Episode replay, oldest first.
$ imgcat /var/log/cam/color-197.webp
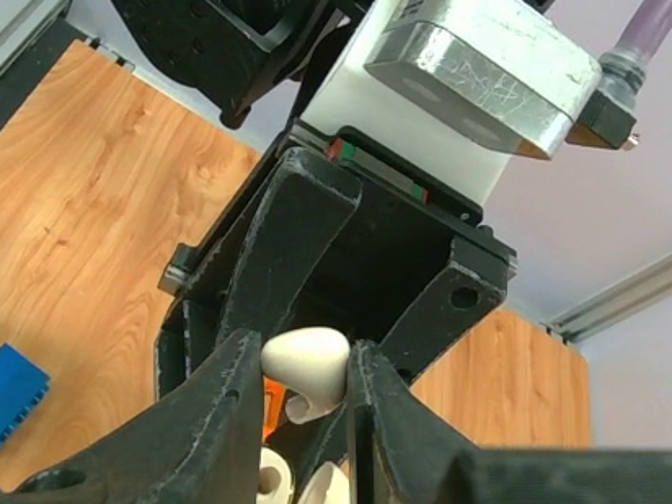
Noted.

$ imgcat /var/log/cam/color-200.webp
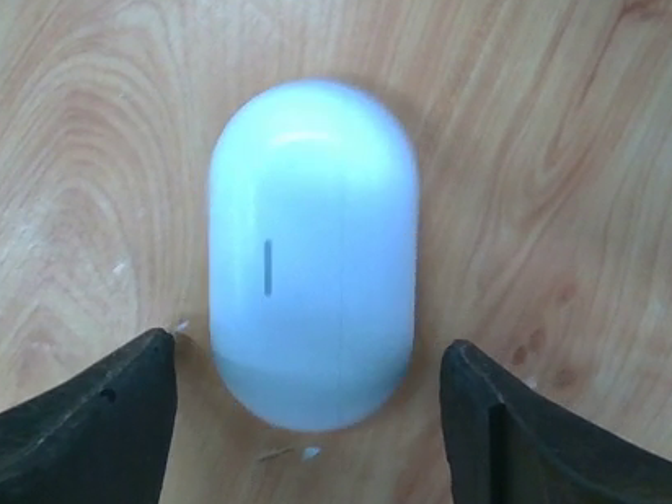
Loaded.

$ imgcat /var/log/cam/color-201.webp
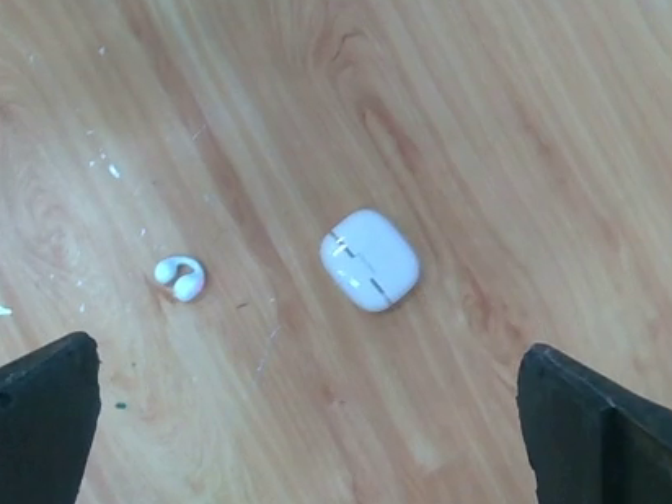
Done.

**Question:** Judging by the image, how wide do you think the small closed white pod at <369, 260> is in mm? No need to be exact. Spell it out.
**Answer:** forty-five millimetres

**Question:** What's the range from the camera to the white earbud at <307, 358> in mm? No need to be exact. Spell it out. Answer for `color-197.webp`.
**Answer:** one hundred thirty-three millimetres

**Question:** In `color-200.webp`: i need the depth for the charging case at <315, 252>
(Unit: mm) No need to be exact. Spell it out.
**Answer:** one hundred twenty-nine millimetres

